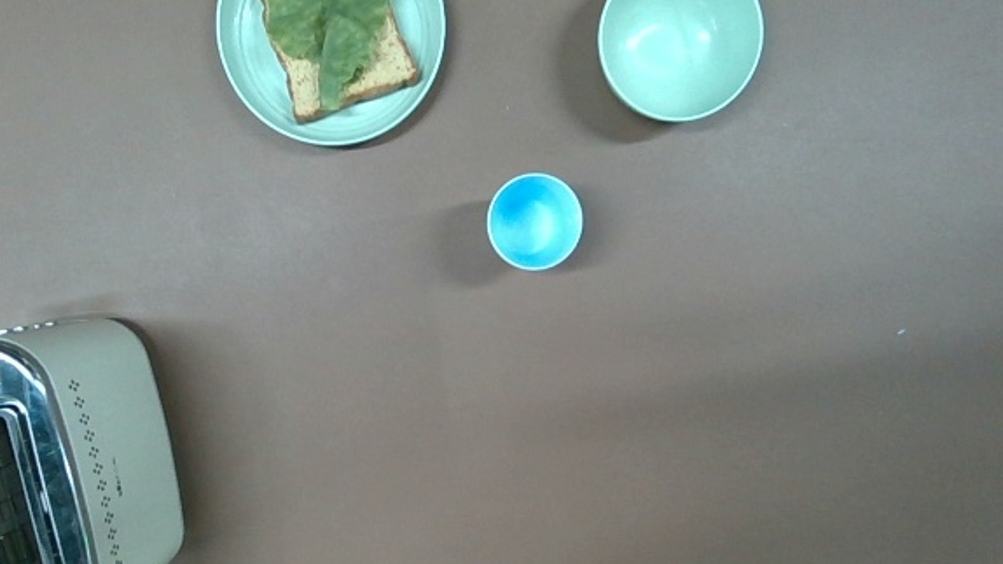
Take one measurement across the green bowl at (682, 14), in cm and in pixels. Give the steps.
Real size ≈ 13.4 cm
Opposite edges: (598, 35), (762, 35)
Apparent size = 762 - 598 = 164 px
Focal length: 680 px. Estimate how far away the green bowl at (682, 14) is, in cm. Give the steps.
Distance = focal length * real size / apparent size = 680 * 13.4 / 164 = 55.6 cm
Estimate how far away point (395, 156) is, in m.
0.622
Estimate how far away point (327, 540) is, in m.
0.675
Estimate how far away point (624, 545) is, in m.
0.672
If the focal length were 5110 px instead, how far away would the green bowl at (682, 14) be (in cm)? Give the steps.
Distance = focal length * real size / apparent size = 5110 * 13.4 / 164 = 417.5 cm
